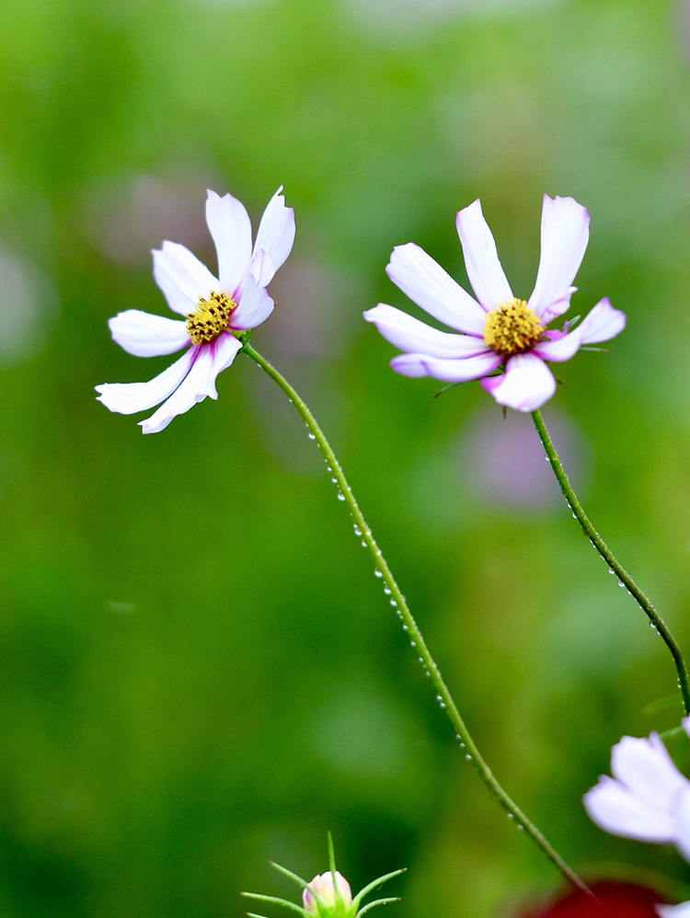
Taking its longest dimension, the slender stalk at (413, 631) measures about 15.3cm.
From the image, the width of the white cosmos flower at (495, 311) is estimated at 6.0cm.
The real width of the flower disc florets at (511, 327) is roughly 1.5cm.
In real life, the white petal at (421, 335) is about 3.3cm long.
